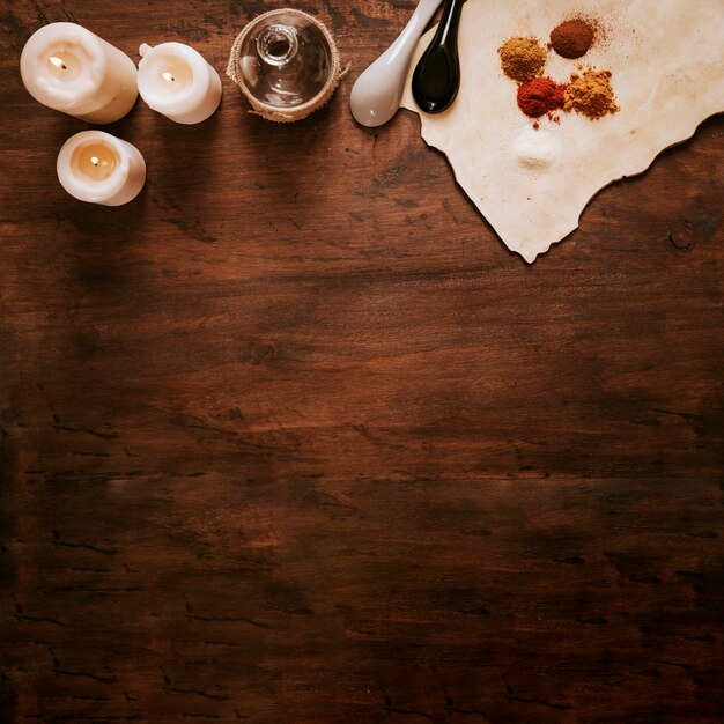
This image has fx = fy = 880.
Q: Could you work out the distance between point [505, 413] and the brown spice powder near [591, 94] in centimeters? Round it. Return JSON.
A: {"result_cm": 28}
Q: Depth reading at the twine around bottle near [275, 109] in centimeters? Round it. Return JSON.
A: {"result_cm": 73}
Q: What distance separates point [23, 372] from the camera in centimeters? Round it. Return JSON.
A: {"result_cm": 78}
